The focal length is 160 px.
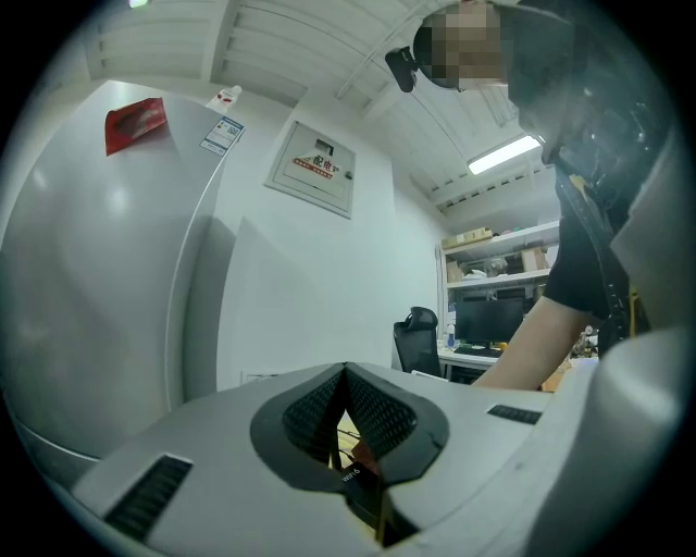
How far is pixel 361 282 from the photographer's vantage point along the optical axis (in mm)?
857

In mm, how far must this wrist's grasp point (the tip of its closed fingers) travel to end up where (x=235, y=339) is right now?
588

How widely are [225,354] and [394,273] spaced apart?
0.96 metres

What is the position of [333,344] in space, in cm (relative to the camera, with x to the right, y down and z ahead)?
(-6.8, 29.2, 71.5)

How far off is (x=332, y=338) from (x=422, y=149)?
2134 millimetres

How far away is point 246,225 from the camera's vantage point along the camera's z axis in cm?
56.9

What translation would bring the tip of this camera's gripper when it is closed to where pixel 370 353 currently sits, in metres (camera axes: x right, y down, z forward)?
(0.109, 0.338, 0.721)

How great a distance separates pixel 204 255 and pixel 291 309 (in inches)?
19.24

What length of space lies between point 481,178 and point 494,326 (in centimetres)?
184.1

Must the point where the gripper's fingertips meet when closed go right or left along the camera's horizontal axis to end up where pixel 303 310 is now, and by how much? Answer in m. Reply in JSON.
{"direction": "left", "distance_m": 0.191}

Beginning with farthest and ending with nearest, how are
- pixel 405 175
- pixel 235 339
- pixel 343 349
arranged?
pixel 405 175 → pixel 343 349 → pixel 235 339

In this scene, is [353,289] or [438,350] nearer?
[353,289]

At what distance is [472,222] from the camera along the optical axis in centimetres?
210.1

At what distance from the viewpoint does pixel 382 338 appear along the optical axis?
89.1cm

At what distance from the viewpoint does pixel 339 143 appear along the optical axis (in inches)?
36.01

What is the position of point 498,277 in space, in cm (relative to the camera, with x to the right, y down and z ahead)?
(151.5, -2.0, 131.9)

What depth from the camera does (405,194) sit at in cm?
169.1

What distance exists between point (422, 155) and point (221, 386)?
2545 millimetres

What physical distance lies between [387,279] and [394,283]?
0.06 meters

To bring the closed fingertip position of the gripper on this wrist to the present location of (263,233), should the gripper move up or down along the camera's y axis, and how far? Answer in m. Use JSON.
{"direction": "up", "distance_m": 0.241}

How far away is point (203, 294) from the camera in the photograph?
0.59m

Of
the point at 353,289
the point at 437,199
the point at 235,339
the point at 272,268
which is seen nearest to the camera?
the point at 235,339

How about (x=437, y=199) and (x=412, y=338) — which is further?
(x=437, y=199)

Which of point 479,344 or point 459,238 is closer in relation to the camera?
point 479,344

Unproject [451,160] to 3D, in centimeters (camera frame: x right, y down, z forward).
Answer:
(126.1, -145.8, 154.6)

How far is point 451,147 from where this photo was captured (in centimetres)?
137.5

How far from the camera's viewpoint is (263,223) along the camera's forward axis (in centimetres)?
60.8
